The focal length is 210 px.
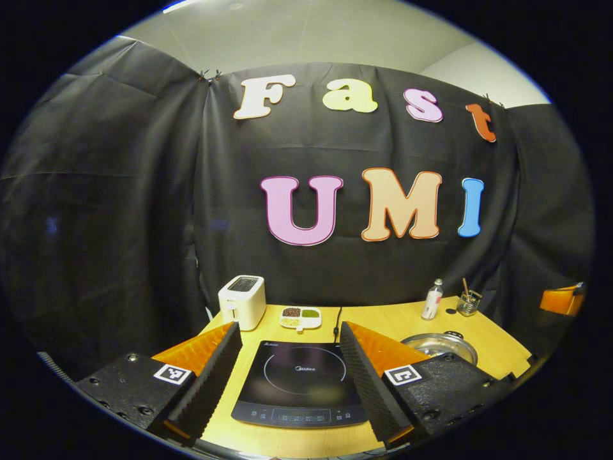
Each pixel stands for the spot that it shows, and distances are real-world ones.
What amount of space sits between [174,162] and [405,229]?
37.65 inches

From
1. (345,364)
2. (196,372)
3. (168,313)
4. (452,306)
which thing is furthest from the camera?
(452,306)

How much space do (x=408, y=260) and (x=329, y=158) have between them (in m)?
0.57

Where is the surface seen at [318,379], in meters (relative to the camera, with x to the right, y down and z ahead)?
(0.035, 0.380, 0.344)

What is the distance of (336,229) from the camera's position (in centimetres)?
76.1

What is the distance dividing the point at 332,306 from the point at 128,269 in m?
0.78

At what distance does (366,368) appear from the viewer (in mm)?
78

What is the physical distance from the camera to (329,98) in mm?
721

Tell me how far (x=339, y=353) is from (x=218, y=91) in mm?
1351

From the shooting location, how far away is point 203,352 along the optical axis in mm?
85

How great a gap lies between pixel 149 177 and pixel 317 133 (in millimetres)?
652

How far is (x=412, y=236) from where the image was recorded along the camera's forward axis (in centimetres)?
74.1

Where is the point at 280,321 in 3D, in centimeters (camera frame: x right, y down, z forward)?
(-8.8, 37.3, 66.0)

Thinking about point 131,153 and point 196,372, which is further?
point 131,153

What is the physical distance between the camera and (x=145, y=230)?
51.0cm

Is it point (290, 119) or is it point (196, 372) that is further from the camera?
point (290, 119)

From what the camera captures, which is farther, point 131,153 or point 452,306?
point 452,306

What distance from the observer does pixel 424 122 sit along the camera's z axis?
678 millimetres

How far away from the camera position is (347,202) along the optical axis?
748 mm

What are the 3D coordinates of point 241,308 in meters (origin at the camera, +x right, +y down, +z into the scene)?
(-0.195, 0.270, 0.554)

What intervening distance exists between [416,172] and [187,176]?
941mm

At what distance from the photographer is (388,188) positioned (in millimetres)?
723

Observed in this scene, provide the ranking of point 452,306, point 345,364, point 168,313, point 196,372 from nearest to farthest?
point 196,372, point 345,364, point 168,313, point 452,306
